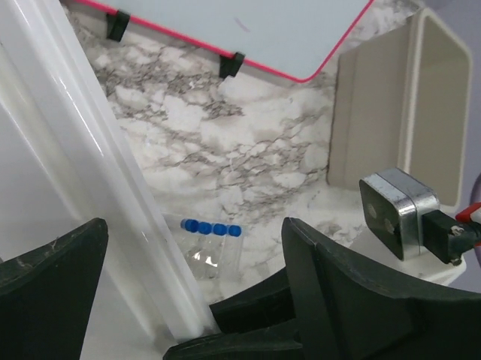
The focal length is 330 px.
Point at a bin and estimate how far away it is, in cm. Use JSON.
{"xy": [402, 94], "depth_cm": 46.4}
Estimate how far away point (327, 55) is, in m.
0.455
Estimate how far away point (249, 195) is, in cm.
47.5
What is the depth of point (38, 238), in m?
0.166
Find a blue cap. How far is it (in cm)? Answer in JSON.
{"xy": [219, 226], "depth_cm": 34.0}
